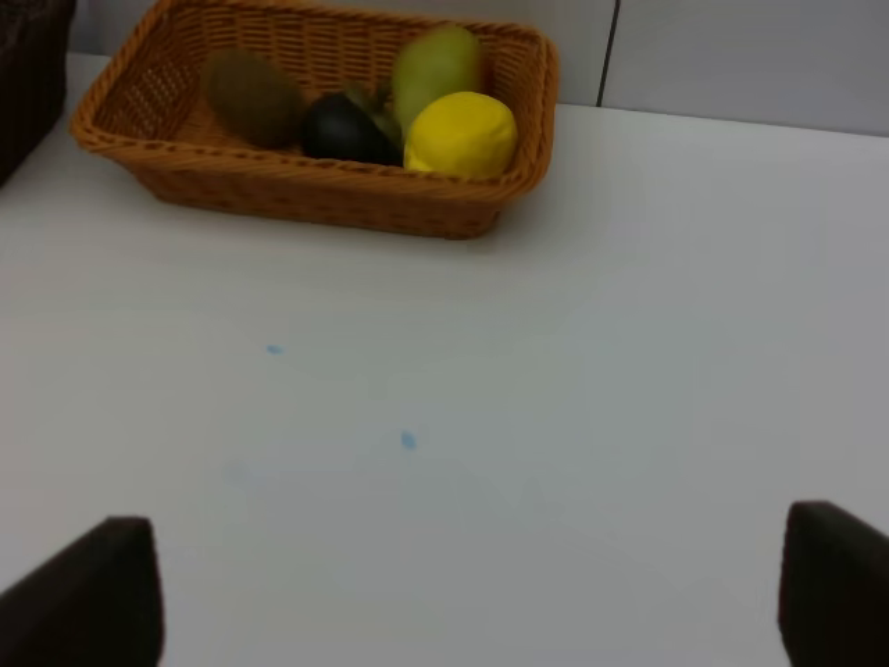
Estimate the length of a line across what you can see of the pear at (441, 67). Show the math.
Physical size ≈ 6.9 cm
Edge pixels: (394, 96), (480, 45)
Apparent size = √((480 − 394)² + (96 − 45)²) = 100 px
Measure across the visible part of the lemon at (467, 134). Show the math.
Physical size ≈ 6.9 cm
Edge pixels: (411, 126), (517, 141)
Apparent size = √((517 − 411)² + (141 − 126)²) = 107 px
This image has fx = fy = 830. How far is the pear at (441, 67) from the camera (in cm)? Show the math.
Distance from the camera = focal length × physical size ÷ apparent size = 830 × 6.9 ÷ 100 = 57.3 cm
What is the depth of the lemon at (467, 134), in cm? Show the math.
Distance from the camera = focal length × physical size ÷ apparent size = 830 × 6.9 ÷ 107 = 53.5 cm
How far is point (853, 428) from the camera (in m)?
0.46
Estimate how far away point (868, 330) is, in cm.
51.1
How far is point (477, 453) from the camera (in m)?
0.44
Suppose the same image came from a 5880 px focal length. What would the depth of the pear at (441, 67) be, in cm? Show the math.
Distance from the camera = focal length × physical size ÷ apparent size = 5880 × 6.9 ÷ 100 = 405.7 cm
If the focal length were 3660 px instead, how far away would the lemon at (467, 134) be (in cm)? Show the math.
Distance from the camera = focal length × physical size ÷ apparent size = 3660 × 6.9 ÷ 107 = 236.0 cm
